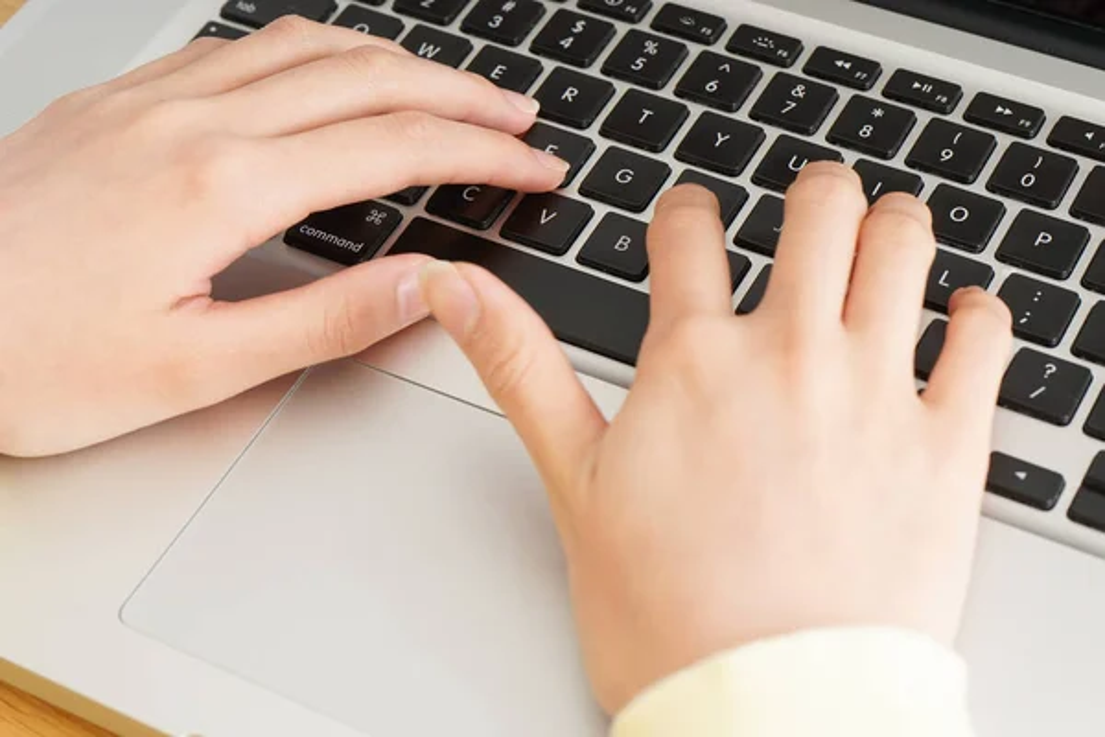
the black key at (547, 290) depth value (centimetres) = 48.6
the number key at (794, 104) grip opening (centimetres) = 1.3
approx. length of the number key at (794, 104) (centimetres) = 1.9
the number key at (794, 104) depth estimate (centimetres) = 51.2
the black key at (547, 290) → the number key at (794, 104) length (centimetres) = 7.9
